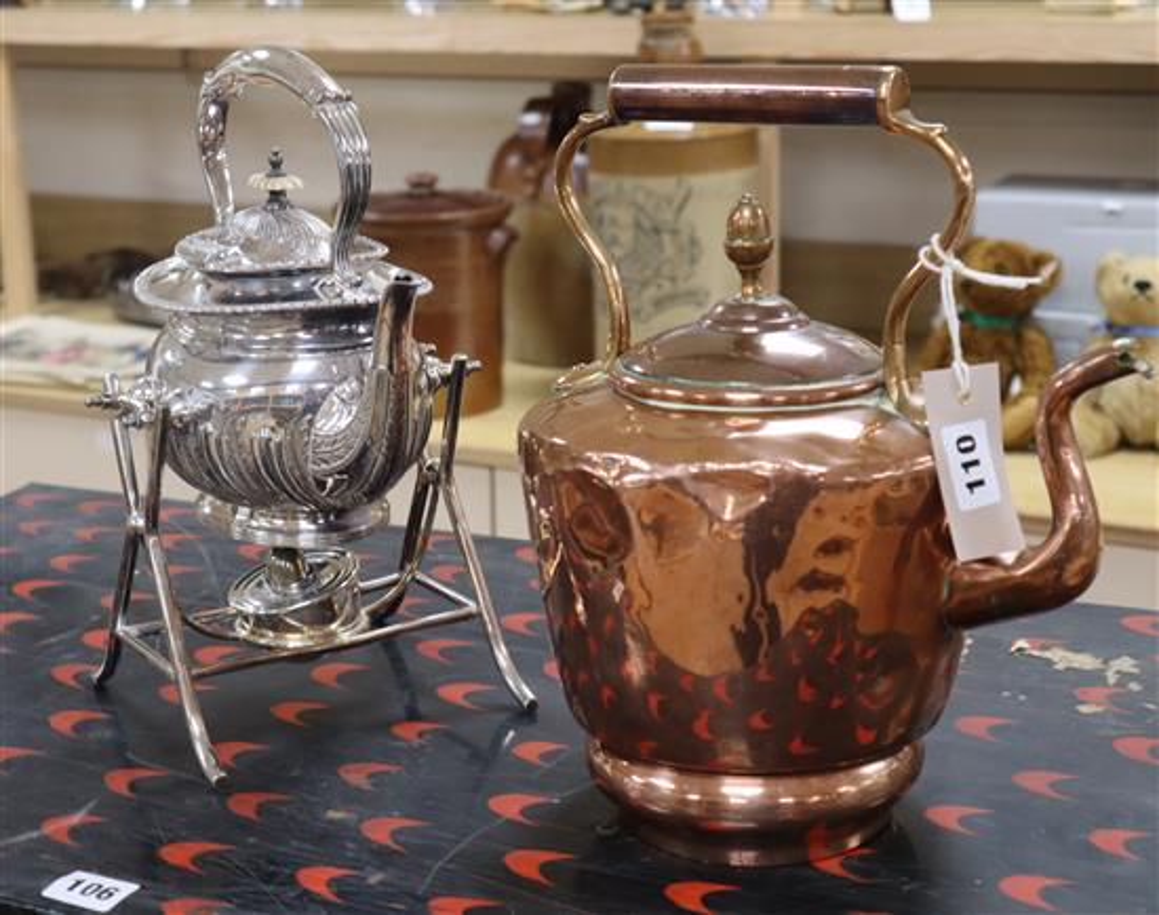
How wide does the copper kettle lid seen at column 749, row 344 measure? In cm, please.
Approximately 11.0 centimetres.

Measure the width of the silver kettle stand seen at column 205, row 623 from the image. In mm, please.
The silver kettle stand seen at column 205, row 623: about 186 millimetres.

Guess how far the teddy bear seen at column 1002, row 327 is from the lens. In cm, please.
Maybe 212.4 centimetres.

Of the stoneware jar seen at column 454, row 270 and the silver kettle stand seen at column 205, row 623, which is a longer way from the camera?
Probably the stoneware jar.

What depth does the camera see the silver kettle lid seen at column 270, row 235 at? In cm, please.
Around 133.3 centimetres.

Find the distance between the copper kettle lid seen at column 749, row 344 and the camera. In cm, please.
Roughly 119.5 centimetres.

